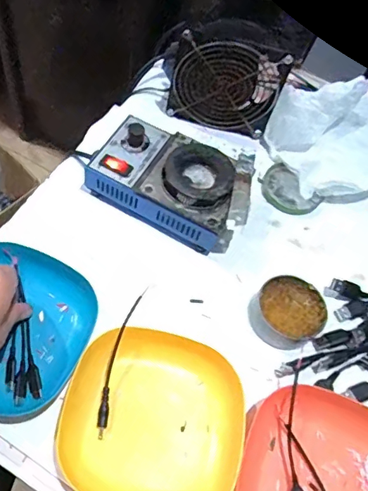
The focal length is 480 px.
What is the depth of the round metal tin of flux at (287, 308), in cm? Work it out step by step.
Endpoints: (247, 312), (327, 312)
Physical size ≈ 7.4 cm
Apparent size = 327 - 247 = 80 px
Depth = focal length × physical size / apparent size = 480 × 7.4 / 80 = 44.4 cm
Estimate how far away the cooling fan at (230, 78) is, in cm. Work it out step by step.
Endpoints: (174, 59), (282, 87)
Physical size ≈ 12.3 cm
Apparent size = √((282 - 174)² + (87 - 59)²) = 112 px
Depth = focal length × physical size / apparent size = 480 × 12.3 / 112 = 52.7 cm
